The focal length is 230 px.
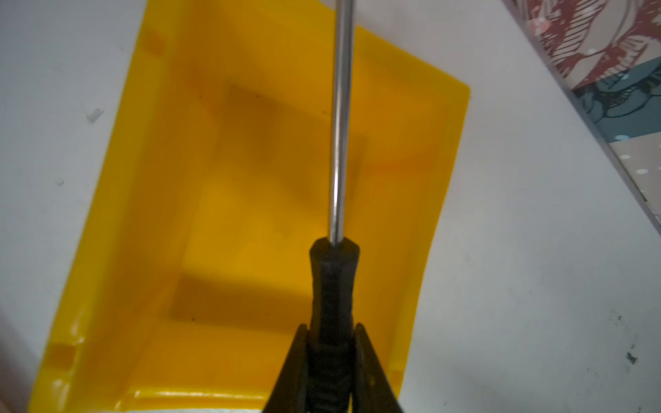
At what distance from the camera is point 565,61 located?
249mm

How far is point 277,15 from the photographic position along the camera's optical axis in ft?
0.268

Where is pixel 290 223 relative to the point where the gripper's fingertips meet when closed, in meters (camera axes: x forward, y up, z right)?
(0.063, 0.037, -0.025)

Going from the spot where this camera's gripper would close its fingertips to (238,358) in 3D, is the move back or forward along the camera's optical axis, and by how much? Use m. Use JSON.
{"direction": "forward", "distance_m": 0.035}

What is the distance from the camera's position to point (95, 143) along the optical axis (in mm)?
128

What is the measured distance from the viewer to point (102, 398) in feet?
0.279

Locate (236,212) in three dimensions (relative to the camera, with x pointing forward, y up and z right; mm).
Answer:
(147, -7, -59)

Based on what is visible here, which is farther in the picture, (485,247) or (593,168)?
(593,168)

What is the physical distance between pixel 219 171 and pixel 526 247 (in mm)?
282

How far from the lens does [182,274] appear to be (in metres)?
0.139

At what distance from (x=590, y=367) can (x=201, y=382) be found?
16.04 inches

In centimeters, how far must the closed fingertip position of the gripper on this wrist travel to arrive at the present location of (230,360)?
6.8

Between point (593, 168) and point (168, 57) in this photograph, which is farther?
point (593, 168)

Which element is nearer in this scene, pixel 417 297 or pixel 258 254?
pixel 417 297

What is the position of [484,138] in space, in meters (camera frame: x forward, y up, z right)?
(0.206, 0.052, 0.138)

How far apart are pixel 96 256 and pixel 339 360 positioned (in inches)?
3.03

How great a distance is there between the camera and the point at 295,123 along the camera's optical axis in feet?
0.504

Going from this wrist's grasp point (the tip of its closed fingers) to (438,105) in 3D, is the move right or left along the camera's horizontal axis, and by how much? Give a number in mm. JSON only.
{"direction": "right", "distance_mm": 50}

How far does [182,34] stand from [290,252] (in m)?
0.120

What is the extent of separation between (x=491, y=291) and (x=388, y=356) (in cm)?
17.5

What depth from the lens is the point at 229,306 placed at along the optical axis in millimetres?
148

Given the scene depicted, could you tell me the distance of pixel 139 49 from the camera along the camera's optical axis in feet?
0.222

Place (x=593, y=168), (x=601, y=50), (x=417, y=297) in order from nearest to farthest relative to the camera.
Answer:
(x=417, y=297) → (x=601, y=50) → (x=593, y=168)

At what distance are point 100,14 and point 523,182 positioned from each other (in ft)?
1.098

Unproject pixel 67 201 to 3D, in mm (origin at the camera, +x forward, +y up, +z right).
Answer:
(126, 0, -142)

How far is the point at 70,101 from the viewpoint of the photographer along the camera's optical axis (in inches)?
4.89

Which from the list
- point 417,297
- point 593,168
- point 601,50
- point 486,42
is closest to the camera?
point 417,297
